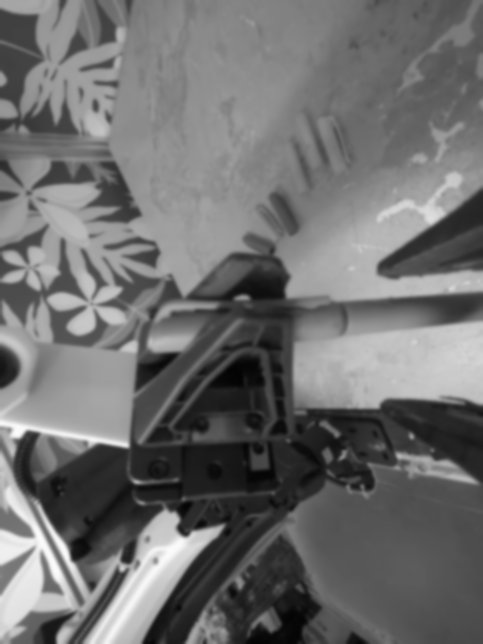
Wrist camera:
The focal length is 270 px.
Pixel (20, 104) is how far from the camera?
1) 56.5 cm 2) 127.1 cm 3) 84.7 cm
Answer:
1)
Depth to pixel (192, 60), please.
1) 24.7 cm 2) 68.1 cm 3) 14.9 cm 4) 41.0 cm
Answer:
4)
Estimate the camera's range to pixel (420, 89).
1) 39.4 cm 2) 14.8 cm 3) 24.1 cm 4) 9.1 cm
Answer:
3)
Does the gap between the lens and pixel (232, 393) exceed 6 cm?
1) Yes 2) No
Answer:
1)
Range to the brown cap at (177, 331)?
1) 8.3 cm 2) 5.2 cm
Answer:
1)
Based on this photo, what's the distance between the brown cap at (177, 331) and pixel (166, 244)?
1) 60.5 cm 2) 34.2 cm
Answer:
1)
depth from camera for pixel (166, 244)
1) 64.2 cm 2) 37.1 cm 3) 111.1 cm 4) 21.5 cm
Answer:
1)
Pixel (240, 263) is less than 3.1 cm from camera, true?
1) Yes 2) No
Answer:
2)
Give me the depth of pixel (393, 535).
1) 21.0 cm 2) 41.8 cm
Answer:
2)
